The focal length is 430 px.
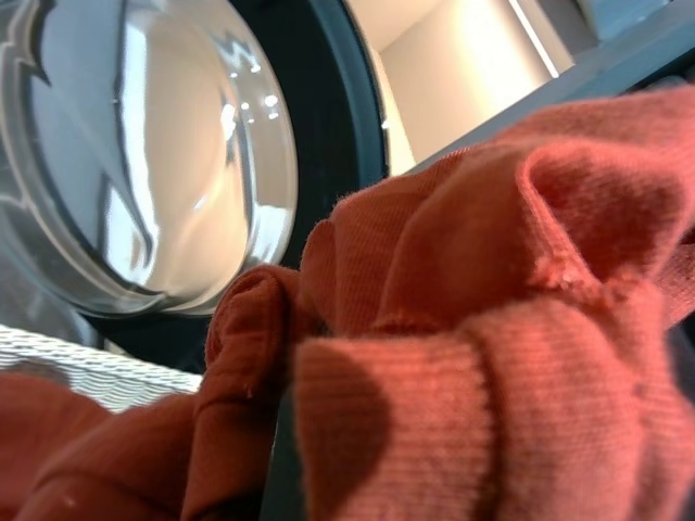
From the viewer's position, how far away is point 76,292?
1.091ft

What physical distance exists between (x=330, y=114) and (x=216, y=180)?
0.361 feet

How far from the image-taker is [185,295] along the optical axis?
38.2 centimetres

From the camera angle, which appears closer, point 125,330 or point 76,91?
point 76,91

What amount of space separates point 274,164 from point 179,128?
8.3cm

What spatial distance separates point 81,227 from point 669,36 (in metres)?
0.42

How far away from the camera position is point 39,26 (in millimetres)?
304

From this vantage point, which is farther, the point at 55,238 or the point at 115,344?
the point at 115,344

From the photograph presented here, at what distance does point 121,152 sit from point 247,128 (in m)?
0.11

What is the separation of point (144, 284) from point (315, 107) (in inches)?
8.09

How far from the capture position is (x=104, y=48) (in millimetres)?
313

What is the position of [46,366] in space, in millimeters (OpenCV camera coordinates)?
(-222, 75, 312)

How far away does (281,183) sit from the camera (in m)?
0.32

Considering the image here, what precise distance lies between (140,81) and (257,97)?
0.10m

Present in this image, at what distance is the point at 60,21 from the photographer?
0.30 meters

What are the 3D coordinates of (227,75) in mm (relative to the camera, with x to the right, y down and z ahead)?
(-83, -134, 299)

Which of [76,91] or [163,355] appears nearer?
[76,91]

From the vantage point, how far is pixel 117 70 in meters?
0.32

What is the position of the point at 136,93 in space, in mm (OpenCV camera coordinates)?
(-160, -132, 323)

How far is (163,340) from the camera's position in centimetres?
43.1

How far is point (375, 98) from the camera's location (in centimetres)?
28.1
